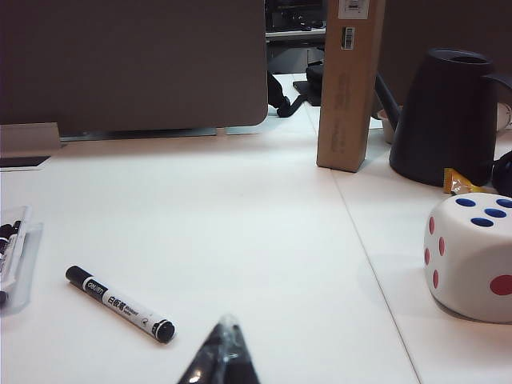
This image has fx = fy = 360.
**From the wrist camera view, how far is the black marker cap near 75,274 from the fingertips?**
30.5 cm

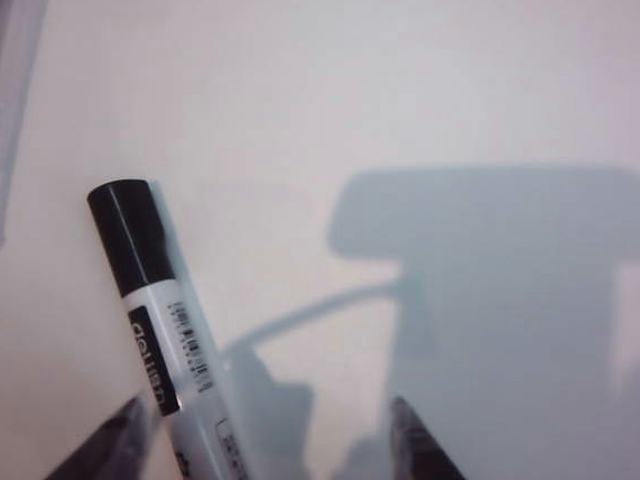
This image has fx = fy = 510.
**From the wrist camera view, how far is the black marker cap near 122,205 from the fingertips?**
7.1 cm

